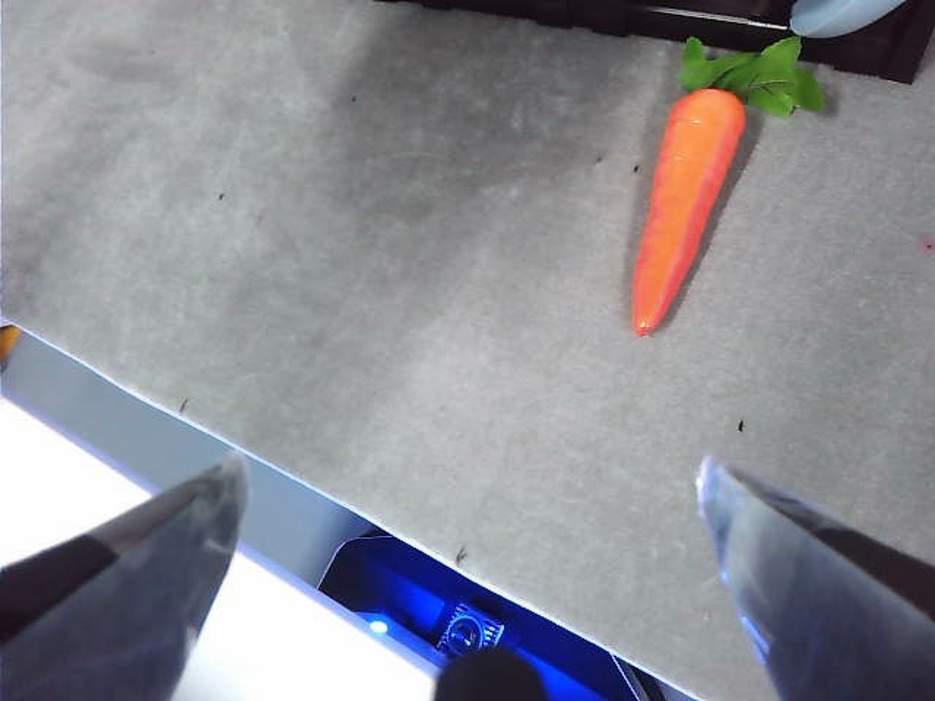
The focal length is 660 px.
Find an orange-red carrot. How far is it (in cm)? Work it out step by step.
Location: (706, 117)
Endpoints: (632, 325), (718, 90)
Apparent size = √((718 - 632)² + (325 - 90)²) = 250 px
True size ≈ 13.3 cm
Distance from the camera = focal length × true size / apparent size = 660 × 13.3 / 250 = 35.1 cm
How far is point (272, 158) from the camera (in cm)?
48.5
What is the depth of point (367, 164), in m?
0.458
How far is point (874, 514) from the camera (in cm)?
30.9
